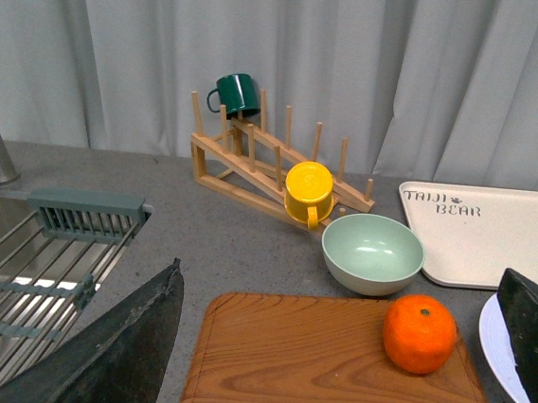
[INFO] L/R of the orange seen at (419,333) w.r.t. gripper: Right.
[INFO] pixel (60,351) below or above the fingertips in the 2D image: Below.
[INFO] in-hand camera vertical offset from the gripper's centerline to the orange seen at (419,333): 22cm down.
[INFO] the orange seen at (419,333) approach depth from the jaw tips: 18cm.
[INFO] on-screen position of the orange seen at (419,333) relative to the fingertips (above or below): Below.
